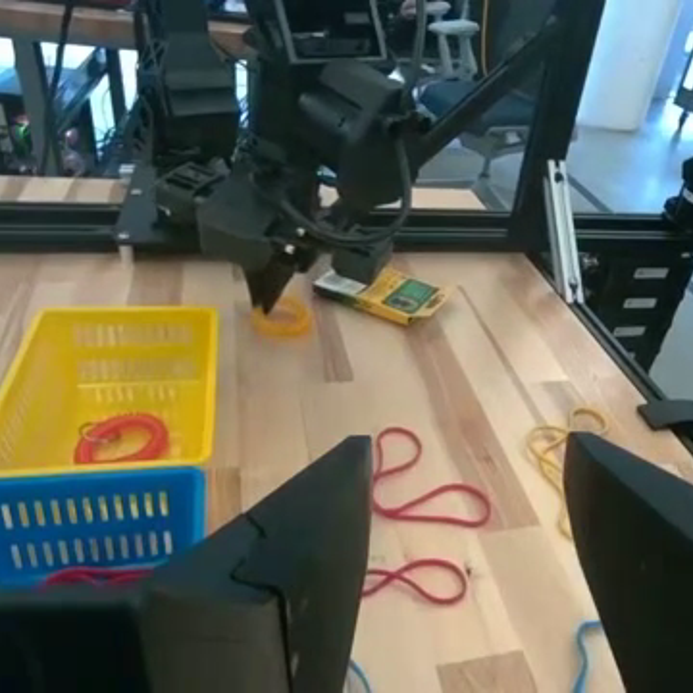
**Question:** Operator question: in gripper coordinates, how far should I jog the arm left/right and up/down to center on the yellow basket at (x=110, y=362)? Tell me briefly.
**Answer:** The gripper should go 22.5 centimeters left and 9.8 centimeters down.

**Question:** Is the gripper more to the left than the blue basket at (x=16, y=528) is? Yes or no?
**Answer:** No

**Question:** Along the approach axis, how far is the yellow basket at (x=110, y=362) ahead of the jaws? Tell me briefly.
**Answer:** 30.4 centimeters from the fingertips.

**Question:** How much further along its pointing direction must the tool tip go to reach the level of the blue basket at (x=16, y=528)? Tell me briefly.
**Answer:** About 15.5 centimeters.

